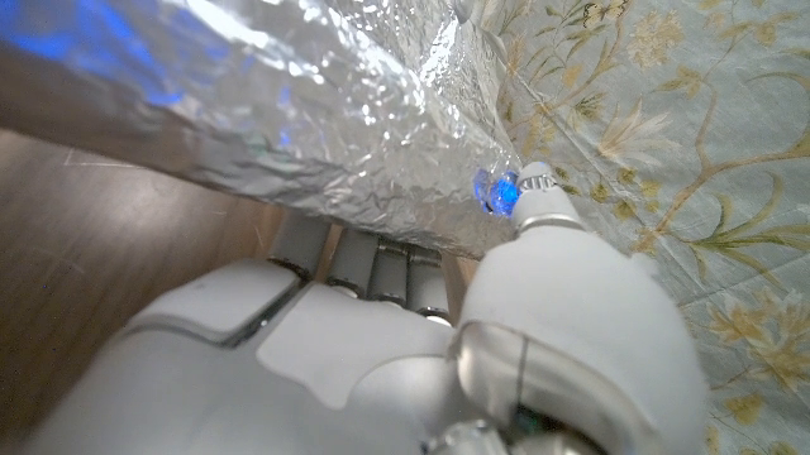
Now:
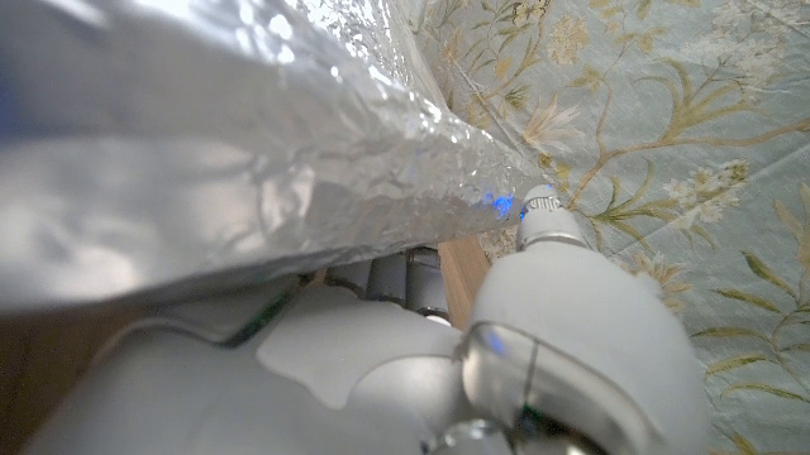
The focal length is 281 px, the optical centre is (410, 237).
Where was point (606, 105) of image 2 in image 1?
[710, 110]
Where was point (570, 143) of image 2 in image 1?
[659, 155]
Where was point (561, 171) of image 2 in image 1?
[648, 187]
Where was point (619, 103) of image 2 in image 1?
[728, 106]
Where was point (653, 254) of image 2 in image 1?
[785, 292]
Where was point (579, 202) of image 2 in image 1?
[673, 225]
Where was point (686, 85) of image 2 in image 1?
out of view
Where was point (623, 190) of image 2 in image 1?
[736, 211]
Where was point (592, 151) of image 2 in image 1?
[691, 164]
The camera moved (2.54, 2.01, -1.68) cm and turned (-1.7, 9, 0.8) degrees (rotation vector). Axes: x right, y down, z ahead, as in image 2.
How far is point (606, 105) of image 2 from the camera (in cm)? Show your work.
Same point in image 1: (710, 110)
Lens distortion: small, but non-square pixels can throw off triangulation
Estimated depth ≈ 47.4 cm
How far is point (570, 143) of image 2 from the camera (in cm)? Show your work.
Same point in image 1: (659, 155)
Lens distortion: small
With the camera's turn undone = (659, 155) rotated by (1.7, -9, -0.8) degrees = (590, 153)
Disparity in x = 590 - 570 = 20 px
Pixels from centre = 590 - 410 = 180 px
Depth = (focal length * move right - pixels from centre * move ahead) / disparity = (281 * 2.54 - 180 * (-1.68)) / 20 = (713.74 - (-302.4)) / 20 = 1016.14 / 20 = 50.8 cm
